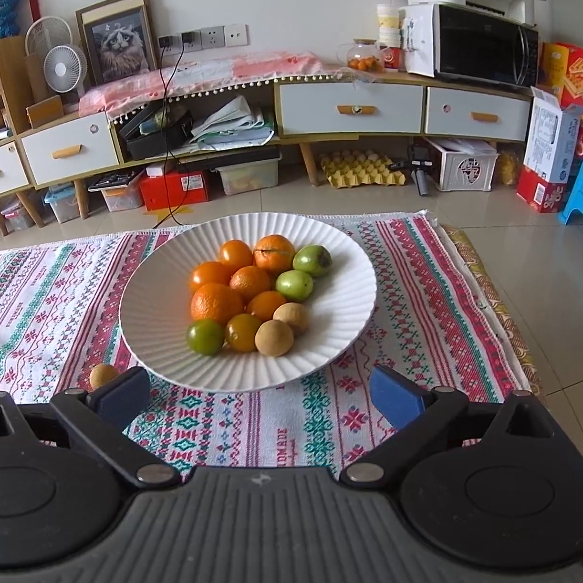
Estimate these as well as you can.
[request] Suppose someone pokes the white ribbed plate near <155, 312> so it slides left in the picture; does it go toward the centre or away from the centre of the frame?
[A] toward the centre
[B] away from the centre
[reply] [B]
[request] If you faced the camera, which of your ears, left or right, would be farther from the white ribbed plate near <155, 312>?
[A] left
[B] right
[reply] [A]
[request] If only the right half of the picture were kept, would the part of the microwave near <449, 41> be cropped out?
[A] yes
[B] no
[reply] [B]
